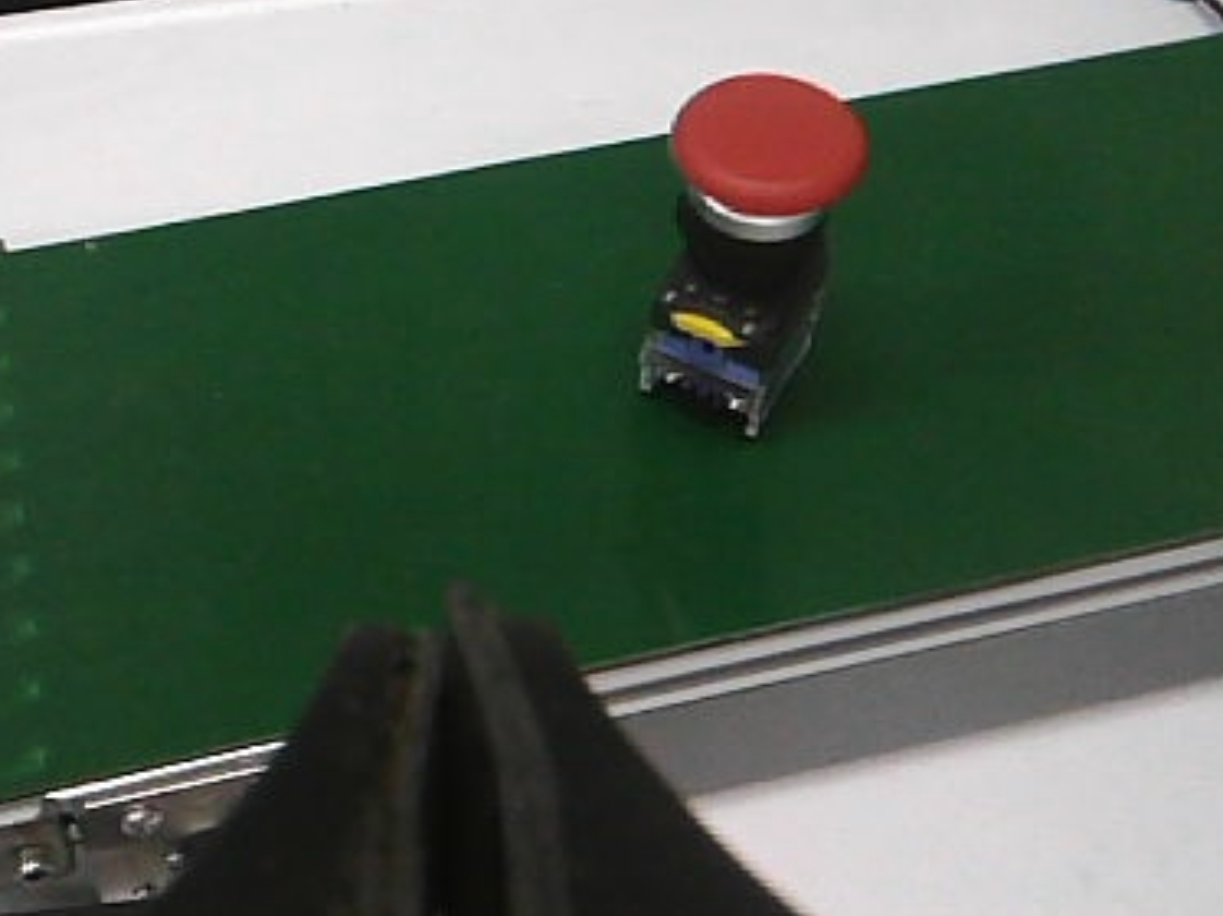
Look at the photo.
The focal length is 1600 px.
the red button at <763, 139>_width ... 4 cm
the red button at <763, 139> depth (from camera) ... 31 cm
